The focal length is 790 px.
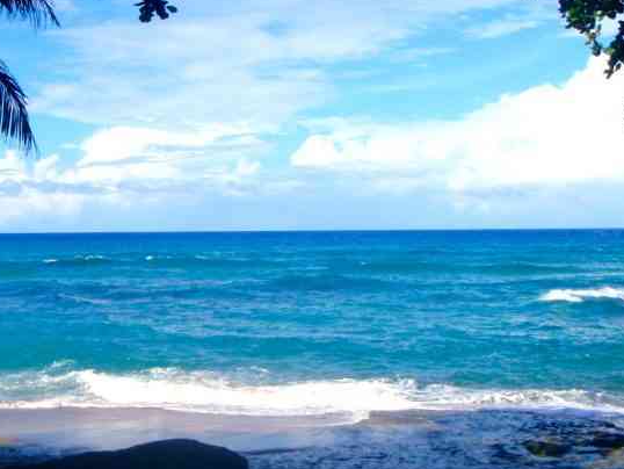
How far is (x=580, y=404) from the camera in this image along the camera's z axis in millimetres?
14690

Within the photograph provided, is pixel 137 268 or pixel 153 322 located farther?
pixel 137 268

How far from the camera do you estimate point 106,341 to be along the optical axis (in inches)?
900

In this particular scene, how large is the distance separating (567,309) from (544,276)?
1578cm

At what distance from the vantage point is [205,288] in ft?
130

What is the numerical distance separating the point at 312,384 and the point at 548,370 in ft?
18.2

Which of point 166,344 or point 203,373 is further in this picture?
point 166,344

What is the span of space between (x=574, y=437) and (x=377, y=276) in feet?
113

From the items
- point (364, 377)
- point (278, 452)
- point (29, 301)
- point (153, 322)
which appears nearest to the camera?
point (278, 452)

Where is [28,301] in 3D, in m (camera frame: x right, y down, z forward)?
(-12.19, 2.86, 33.75)

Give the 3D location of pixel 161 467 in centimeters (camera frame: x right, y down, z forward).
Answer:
(-159, 246, 846)

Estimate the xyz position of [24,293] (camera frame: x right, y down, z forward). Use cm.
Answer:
(-1352, 275, 3694)

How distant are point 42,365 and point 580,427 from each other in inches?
513

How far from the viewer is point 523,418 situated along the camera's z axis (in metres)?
13.2

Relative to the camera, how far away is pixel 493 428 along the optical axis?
40.6ft

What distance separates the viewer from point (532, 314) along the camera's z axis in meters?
29.4

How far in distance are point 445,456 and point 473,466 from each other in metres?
0.62

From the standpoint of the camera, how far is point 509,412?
13803 millimetres

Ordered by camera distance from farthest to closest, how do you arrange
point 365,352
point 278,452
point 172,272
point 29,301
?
point 172,272 → point 29,301 → point 365,352 → point 278,452

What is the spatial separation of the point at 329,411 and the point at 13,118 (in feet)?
25.1

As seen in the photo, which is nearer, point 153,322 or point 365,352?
point 365,352

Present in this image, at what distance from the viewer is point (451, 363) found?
64.3ft

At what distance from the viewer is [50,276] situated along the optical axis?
4587cm
